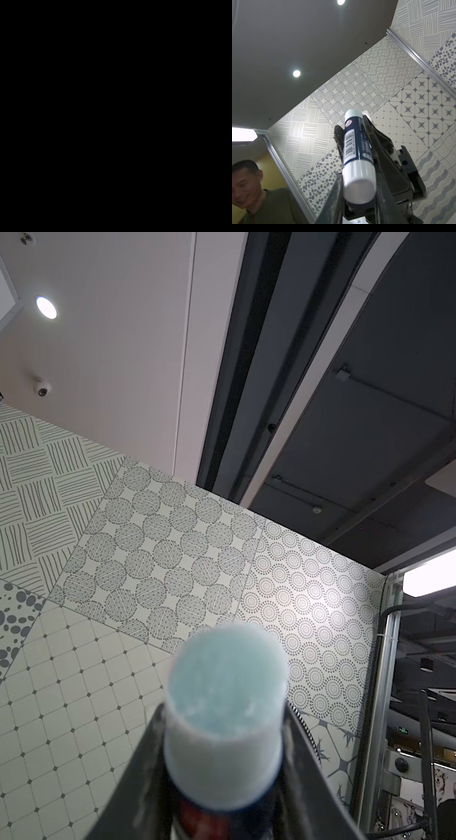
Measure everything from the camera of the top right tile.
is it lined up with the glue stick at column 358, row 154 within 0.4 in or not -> no
